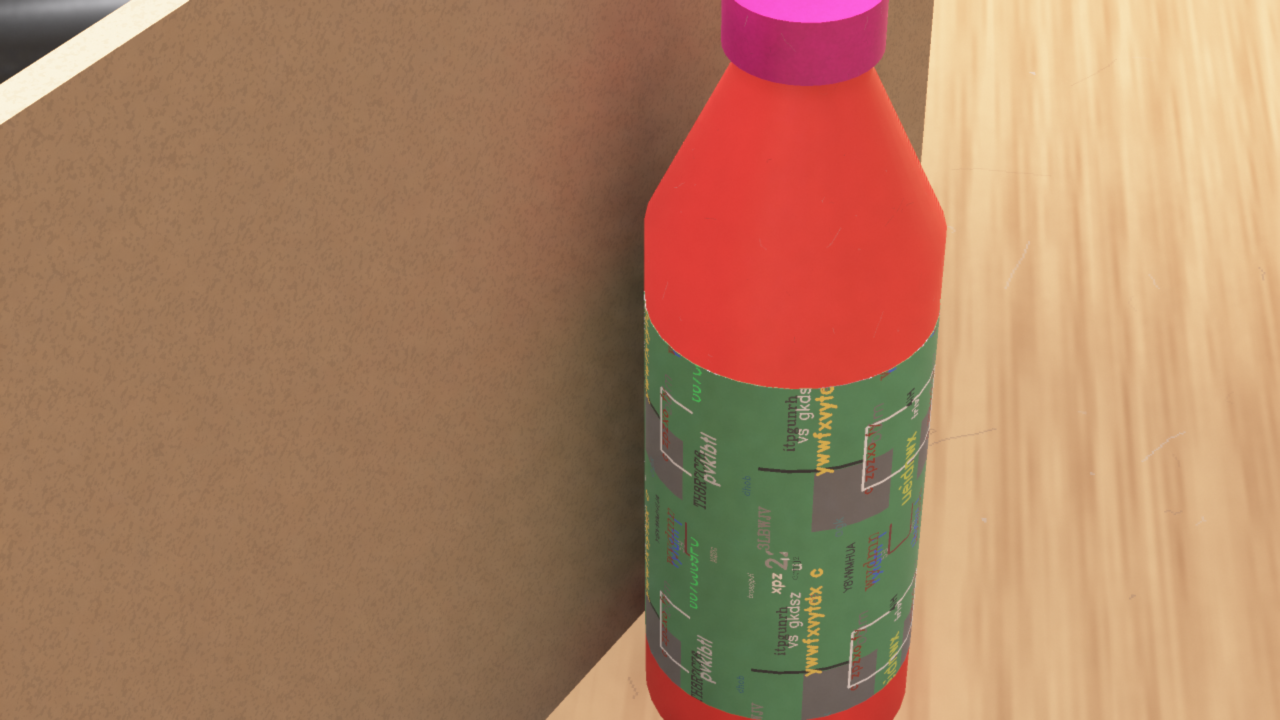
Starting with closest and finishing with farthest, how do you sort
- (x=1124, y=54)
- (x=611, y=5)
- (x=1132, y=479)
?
(x=611, y=5) < (x=1132, y=479) < (x=1124, y=54)

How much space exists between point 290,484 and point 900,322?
120 millimetres

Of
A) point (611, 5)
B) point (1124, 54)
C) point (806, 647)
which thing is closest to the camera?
point (611, 5)

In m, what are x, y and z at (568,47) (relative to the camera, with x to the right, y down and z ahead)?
(-0.013, -0.057, 0.458)

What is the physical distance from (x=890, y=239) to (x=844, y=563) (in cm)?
7.4

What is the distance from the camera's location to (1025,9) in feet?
2.57

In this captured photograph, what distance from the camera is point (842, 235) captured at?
459 millimetres

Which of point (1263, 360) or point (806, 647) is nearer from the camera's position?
point (806, 647)

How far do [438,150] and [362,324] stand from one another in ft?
0.11

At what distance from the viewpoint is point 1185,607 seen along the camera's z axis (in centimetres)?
57.6

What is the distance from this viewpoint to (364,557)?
1.501 ft

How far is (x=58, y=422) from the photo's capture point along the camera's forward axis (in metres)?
0.37

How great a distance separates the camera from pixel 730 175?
1.509ft

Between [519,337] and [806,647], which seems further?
[806,647]

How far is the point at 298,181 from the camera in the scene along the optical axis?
0.40m

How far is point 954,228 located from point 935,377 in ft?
0.22

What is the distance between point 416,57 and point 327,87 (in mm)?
24

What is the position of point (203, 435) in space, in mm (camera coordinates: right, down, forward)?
(-69, 12, 400)

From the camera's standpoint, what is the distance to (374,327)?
433 millimetres

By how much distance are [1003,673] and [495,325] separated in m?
0.16

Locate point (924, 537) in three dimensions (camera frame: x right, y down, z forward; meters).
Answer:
(0.067, 0.042, 0.595)

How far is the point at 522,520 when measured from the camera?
50.7 centimetres

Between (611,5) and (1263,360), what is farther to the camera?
(1263,360)
